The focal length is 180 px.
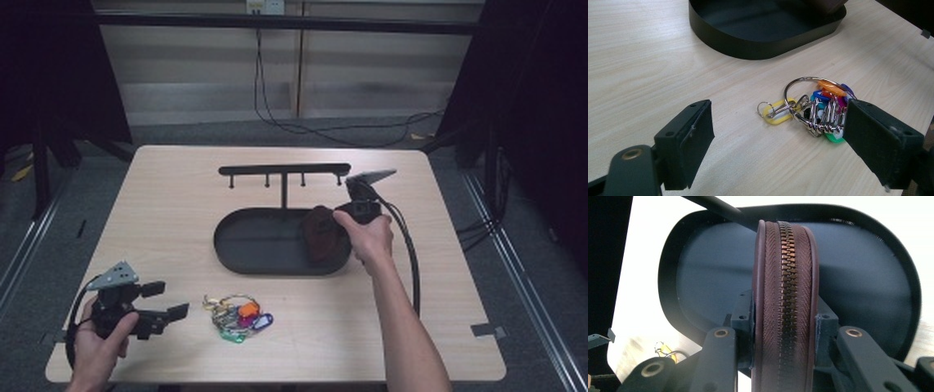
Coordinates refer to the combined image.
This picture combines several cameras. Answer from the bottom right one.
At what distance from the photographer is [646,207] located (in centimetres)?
36.0

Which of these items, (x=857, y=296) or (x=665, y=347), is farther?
(x=665, y=347)

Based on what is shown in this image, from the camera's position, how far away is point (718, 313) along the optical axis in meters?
0.227

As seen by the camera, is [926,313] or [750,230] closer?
[926,313]

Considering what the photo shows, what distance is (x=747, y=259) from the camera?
0.201m

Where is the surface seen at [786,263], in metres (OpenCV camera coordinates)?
(0.011, -0.013, 0.078)

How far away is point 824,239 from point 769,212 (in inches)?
2.24

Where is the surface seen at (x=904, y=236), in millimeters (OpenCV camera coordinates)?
(101, -40, 124)

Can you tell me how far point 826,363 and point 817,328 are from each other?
0.054 ft

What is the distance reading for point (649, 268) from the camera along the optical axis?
344 mm

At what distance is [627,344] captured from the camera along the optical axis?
0.393m

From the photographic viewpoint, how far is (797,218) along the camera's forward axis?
16.3 centimetres

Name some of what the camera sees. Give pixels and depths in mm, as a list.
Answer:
- brown zippered pouch [785, 297]: 77 mm

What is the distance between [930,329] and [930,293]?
2.3 centimetres

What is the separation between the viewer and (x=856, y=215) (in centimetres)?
12.2

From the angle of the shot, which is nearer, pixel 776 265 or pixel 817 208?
pixel 776 265

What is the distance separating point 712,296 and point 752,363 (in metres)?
0.167

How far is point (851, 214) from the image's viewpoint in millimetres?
126
